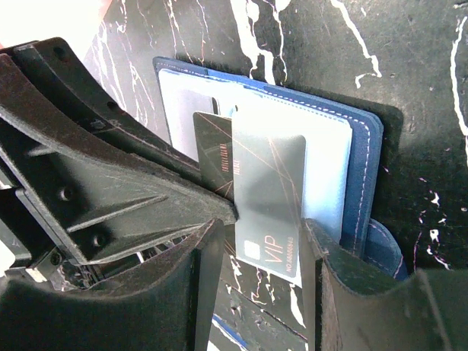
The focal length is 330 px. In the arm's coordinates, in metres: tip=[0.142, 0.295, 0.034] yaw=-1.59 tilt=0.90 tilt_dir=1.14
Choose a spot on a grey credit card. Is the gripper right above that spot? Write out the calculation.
Grey credit card: pixel (268, 156)
Spot straight below the gripper: (278, 215)
Gap right in the picture ≈ -0.006 m
Gap up in the picture ≈ 0.029 m
Picture right, in the arm's axes = (cos(yaw), sin(yaw)) = (cos(-1.59), sin(-1.59)) = (-0.019, -1.000)
Picture up, in the arm's axes = (-sin(yaw), cos(yaw)) = (1.000, -0.019)
Move = gap right × picture right + gap up × picture up = -0.006 × (-0.019, -1.000) + 0.029 × (1.000, -0.019) = (0.029, 0.005) m
New position = tip + move = (0.142, 0.295) + (0.029, 0.005) = (0.171, 0.300) m
Length of the move = √(0.029² + 0.005²) = 0.029 m
Lined up (within 0.02 m)? 0.029 ≥ 0.02, so no
